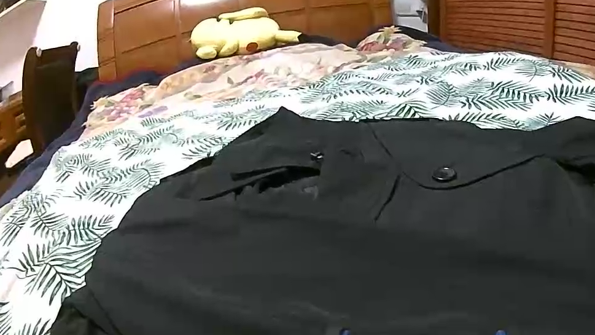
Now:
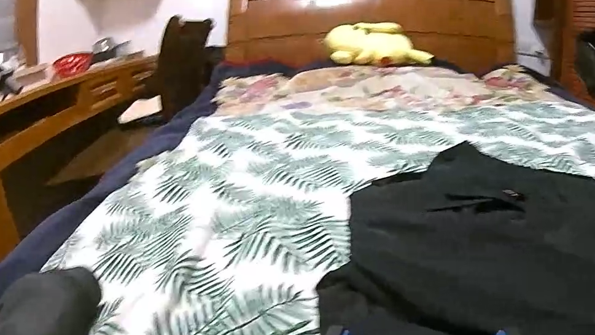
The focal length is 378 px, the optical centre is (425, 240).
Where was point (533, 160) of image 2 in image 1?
[371, 114]
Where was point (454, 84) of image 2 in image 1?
[321, 57]
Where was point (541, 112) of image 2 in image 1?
[405, 65]
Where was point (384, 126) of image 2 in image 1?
[224, 113]
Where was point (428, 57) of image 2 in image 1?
[296, 35]
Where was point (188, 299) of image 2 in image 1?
out of view
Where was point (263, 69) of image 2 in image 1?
[133, 81]
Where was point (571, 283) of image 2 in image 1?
[351, 262]
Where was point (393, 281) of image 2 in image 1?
[110, 300]
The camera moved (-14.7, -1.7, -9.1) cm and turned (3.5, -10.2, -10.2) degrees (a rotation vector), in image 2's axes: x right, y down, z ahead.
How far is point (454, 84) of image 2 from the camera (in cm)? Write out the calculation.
Same point in image 1: (321, 57)
Lens distortion: too large to triangulate
Depth ≈ 139.1 cm
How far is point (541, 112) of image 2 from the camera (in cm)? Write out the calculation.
Same point in image 1: (405, 65)
Lens distortion: too large to triangulate
Depth ≈ 100.3 cm
